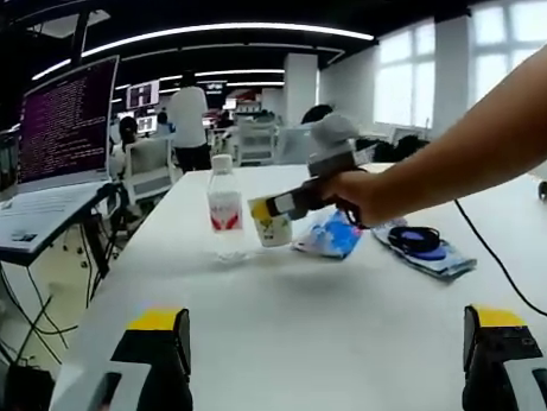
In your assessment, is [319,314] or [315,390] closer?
[315,390]

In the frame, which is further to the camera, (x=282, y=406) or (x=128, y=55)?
(x=128, y=55)

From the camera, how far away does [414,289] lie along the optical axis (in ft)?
1.036

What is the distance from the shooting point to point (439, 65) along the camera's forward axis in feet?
8.088

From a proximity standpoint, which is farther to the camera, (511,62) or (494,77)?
(494,77)

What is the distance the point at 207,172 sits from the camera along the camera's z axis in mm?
1087

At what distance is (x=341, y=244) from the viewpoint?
44.4 cm

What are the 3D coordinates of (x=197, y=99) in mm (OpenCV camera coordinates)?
(-887, -1160, 2549)

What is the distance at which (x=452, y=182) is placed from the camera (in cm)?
19.2

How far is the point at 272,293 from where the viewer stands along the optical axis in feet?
1.121

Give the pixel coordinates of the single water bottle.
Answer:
(226,210)

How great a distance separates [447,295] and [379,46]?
5122 mm

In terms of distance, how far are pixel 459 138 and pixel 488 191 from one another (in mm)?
885

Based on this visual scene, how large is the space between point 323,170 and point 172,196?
0.629m

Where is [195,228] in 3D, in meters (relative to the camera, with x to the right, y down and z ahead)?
(-0.180, 0.052, 0.554)

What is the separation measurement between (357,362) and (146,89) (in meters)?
3.597

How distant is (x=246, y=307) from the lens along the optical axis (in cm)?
31.8

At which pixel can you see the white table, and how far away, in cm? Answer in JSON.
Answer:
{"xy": [306, 328], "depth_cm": 27.5}

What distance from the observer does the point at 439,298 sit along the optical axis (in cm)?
28.4
